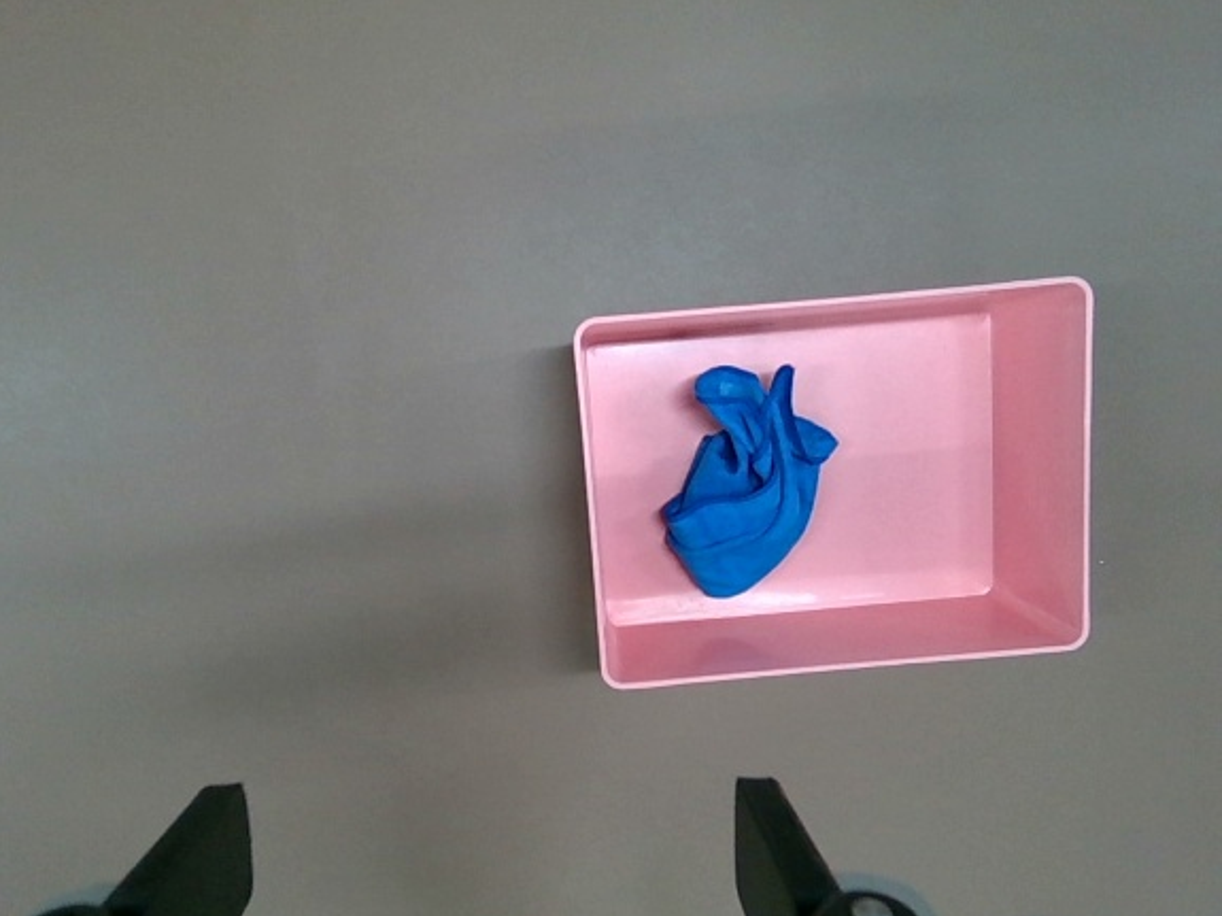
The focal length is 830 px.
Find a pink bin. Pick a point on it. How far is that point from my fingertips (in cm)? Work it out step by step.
Where the fingertips would meet: at (492, 796), depth ≈ 16.4 cm
Pink bin: at (946, 545), depth ≈ 62.3 cm
Forward = object depth - fingertip depth = 62.3 - 16.4 = 45.9 cm
Right of the fingertips ≈ 31.5 cm
Down from the fingertips ≈ -2.3 cm
Distance = √(forward² + right² + down²) = √(45.9² + 31.5² + (-2.3)²) = 55.7 cm
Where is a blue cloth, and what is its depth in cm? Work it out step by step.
Position in the image: (738, 519)
Edge pixels: (720, 595), (776, 373)
Span in the image = √((776 - 720)² + (595 - 373)²) = 229 px
True span ≈ 16.8 cm
Distance from the camera = focal length × true span / span in the image = 830 × 16.8 / 229 = 60.9 cm
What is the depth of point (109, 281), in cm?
60.1
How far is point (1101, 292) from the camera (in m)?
0.595
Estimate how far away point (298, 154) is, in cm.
58.5
